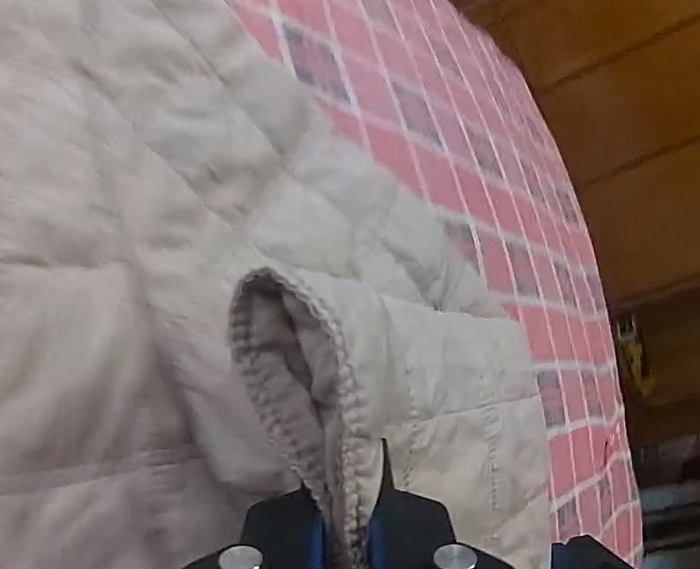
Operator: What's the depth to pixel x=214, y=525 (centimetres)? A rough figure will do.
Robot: That's 13 cm.
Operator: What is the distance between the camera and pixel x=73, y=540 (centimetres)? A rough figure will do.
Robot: About 10 cm.
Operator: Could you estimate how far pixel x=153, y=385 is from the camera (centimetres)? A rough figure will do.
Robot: Its depth is about 13 cm.
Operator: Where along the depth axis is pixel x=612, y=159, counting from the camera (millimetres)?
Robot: 1475 mm or so.
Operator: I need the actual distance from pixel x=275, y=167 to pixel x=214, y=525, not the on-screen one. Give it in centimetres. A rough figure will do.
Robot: They're about 13 cm apart.
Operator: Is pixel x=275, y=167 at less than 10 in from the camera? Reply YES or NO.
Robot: YES
